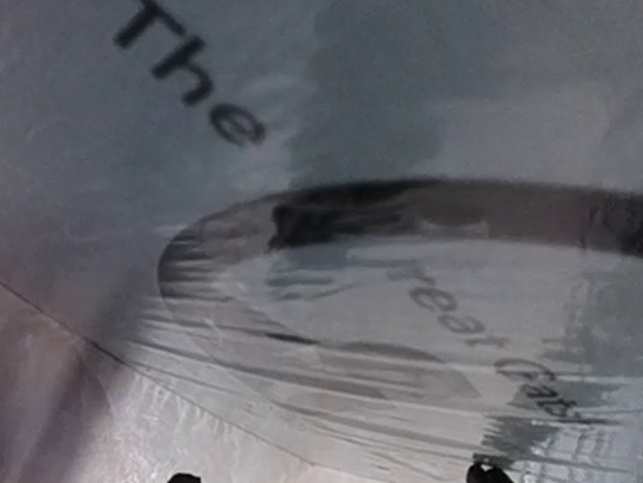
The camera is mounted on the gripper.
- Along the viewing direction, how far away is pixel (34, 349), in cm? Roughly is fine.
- That's 13cm.
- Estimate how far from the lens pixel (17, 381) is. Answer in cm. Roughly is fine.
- Approximately 12cm.
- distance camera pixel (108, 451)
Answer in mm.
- Approximately 136mm.
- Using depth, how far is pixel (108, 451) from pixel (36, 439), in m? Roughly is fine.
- I'd say 0.02m.
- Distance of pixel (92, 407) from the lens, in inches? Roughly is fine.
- 5in from the camera.
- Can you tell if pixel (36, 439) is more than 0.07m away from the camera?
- yes
